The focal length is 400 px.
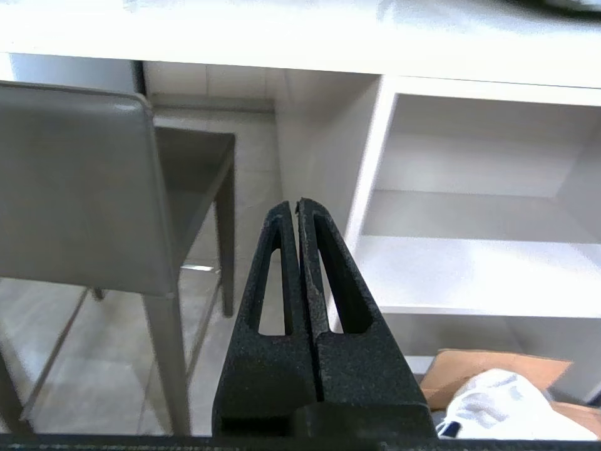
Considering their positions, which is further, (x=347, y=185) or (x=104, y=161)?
(x=347, y=185)

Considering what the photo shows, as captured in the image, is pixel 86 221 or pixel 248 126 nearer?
pixel 86 221

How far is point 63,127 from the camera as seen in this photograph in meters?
0.35

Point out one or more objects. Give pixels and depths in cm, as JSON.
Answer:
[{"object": "white open shelving", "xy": [497, 263], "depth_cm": 71.1}]

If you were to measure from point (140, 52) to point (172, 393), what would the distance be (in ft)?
1.64

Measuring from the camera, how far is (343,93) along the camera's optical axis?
0.56m

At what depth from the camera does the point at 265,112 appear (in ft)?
6.95

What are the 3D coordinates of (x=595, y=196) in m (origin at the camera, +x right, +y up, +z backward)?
(0.560, 0.056, -0.809)

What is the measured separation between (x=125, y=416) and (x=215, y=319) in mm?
322

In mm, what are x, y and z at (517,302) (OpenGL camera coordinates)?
(332, -119, -644)

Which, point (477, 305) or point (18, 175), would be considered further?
point (477, 305)

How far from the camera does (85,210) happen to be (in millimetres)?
406

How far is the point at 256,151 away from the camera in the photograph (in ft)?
6.00

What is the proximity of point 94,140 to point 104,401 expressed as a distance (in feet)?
2.44

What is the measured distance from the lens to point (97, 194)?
394 millimetres

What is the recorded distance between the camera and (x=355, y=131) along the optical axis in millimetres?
479

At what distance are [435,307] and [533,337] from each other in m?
0.49

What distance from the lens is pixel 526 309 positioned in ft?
2.09
